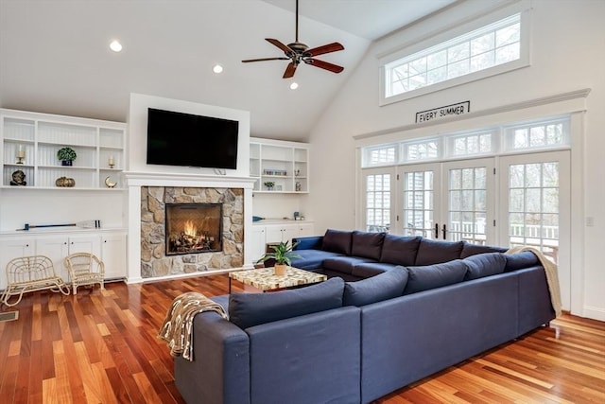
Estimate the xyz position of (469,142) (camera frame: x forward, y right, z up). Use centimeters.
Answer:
(562, 259, 92)

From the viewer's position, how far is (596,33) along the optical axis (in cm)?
418

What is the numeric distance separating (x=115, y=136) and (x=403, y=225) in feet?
17.7

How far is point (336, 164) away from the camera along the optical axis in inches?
312

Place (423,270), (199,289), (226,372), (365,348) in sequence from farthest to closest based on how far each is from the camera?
(199,289) → (423,270) → (365,348) → (226,372)

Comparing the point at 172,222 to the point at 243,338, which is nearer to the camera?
the point at 243,338

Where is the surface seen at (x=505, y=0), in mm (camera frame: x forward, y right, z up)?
(4984, 2789, 2770)

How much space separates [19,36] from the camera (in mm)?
4844

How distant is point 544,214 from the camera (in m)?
4.71

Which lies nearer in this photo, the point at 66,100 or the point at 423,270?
the point at 423,270

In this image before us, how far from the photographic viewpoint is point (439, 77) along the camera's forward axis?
19.7ft

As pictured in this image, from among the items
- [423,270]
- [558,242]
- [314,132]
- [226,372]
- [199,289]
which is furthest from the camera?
[314,132]

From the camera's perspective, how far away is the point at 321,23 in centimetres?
608

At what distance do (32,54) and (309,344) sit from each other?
18.5 ft

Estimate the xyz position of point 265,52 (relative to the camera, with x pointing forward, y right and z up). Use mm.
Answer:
(6266, -646, 2583)

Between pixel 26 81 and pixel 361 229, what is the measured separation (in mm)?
6043

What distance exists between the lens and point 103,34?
513cm

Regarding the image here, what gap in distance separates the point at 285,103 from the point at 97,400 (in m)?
6.20

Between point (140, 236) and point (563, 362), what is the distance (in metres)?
5.79

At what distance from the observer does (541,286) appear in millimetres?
3797

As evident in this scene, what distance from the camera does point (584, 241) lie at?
14.1 ft

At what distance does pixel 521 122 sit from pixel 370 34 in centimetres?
314

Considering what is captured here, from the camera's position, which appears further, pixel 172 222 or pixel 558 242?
pixel 172 222
